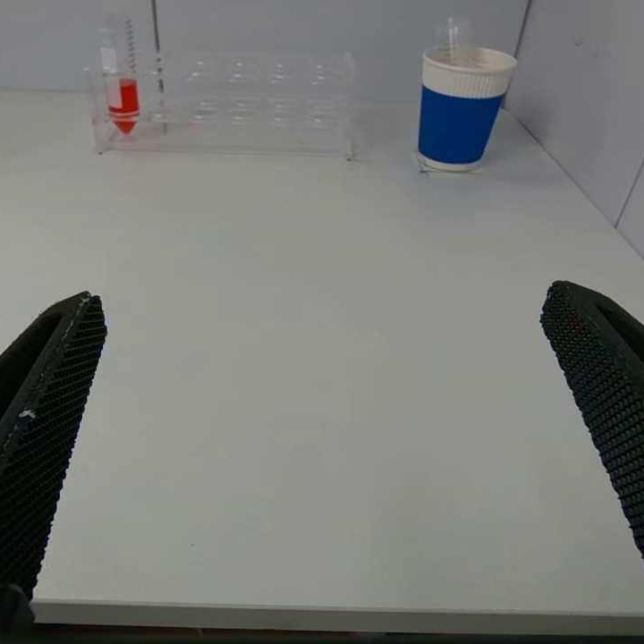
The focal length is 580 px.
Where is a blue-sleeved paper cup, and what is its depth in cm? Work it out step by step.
Location: (463, 88)
Edge pixels: (462, 171), (470, 49)
Span in the image = sqrt((470 - 462)**2 + (171 - 49)**2) = 122 px
Actual span ~ 10.7 cm
Depth = focal length * actual span / span in the image = 580 * 10.7 / 122 = 50.9 cm
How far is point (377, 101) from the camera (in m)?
0.674
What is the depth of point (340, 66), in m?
0.638
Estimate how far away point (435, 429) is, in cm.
28.6
